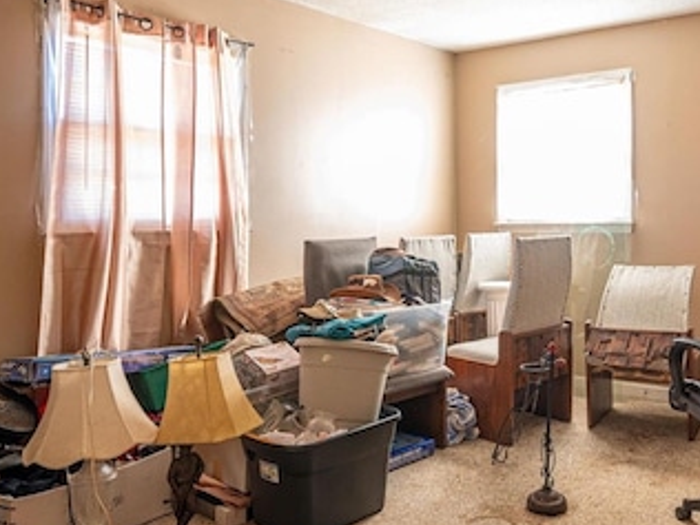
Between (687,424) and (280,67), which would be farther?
(280,67)

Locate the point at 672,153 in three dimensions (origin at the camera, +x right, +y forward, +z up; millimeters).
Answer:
(2114, 4100, 708)

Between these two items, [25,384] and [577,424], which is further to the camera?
[577,424]

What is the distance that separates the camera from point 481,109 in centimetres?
512

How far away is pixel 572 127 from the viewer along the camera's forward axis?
4.59m

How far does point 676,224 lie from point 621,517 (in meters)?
2.24

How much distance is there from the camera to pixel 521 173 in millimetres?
4905

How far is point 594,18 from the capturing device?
417 cm

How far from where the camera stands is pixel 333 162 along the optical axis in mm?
4402

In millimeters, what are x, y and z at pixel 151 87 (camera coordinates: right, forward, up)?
(-944, 3466, 867)

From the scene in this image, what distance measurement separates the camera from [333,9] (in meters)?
4.26

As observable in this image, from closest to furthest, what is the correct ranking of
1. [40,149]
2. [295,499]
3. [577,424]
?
[295,499]
[40,149]
[577,424]

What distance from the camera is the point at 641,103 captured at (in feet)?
13.8

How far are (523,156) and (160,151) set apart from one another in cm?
262

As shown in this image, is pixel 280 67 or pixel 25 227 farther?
pixel 280 67

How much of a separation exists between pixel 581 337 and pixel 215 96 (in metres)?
2.83

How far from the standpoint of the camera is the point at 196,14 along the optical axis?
3.70 meters

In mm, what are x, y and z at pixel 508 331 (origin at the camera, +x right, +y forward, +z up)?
(816, 3397, -349)

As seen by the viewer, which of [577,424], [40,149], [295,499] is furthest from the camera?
[577,424]

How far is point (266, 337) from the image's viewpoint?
360cm

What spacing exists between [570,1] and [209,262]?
8.44 ft

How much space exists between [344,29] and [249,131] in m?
1.08

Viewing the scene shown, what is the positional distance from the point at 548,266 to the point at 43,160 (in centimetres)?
239
